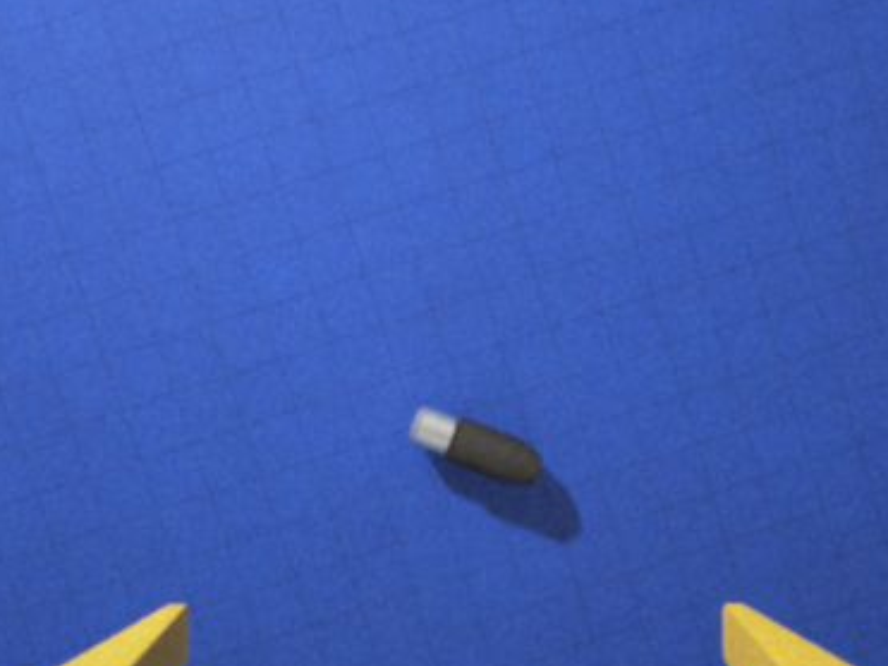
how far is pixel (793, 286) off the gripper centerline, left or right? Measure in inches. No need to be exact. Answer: right 4
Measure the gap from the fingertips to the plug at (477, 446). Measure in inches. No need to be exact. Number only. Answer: 4
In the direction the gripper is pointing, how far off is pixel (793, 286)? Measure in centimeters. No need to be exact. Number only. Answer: 13
